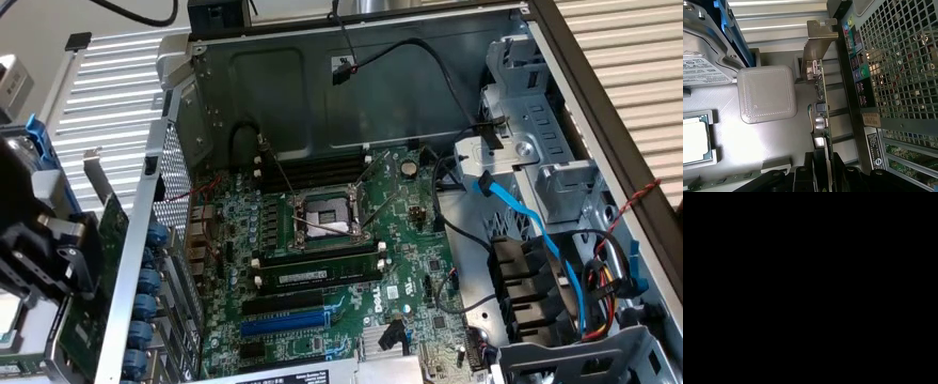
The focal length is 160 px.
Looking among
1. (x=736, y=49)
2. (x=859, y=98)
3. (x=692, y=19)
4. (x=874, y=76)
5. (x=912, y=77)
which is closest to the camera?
(x=692, y=19)

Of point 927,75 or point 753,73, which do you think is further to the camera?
point 927,75

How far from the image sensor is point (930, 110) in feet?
0.401

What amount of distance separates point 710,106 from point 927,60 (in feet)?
0.776

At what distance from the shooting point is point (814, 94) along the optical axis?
9.04 inches

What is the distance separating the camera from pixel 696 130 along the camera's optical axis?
0.603ft

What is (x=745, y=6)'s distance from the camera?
231mm

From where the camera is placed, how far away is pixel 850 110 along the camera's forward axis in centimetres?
22.9

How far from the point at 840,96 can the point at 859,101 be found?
0.029 meters

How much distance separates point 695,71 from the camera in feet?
0.446

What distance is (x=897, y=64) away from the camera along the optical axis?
14.9cm

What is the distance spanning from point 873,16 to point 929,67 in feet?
0.287

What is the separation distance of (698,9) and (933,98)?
6.24 inches

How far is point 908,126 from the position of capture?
0.147m

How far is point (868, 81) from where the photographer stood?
0.656ft

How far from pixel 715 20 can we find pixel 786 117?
2.42 inches

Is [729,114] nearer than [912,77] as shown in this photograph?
No

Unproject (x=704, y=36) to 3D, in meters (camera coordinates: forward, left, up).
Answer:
(0.088, 0.060, 0.034)

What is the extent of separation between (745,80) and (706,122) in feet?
0.493

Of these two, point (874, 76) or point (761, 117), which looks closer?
point (761, 117)

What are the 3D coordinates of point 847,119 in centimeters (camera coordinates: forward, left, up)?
(23.9, -5.7, -3.3)

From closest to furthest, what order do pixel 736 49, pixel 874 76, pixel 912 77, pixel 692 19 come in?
pixel 692 19 → pixel 736 49 → pixel 912 77 → pixel 874 76

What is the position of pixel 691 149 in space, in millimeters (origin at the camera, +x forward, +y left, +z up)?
(181, 138, -59)
